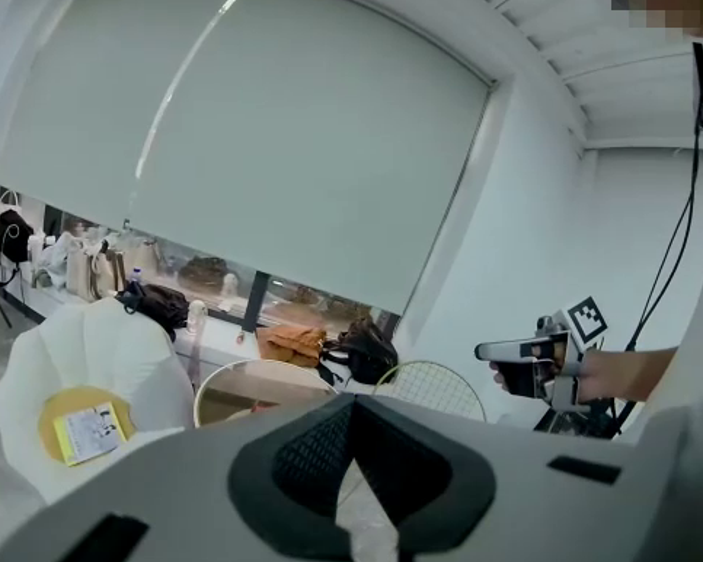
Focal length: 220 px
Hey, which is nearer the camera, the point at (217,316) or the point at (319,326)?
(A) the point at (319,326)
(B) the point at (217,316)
(B)
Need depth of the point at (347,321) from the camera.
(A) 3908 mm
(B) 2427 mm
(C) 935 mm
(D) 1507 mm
(D)
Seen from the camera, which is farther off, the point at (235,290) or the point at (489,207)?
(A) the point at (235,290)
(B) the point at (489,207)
(A)
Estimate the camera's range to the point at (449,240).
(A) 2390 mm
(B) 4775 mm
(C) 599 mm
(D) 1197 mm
(D)
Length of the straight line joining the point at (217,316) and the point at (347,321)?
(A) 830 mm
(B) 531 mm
(A)
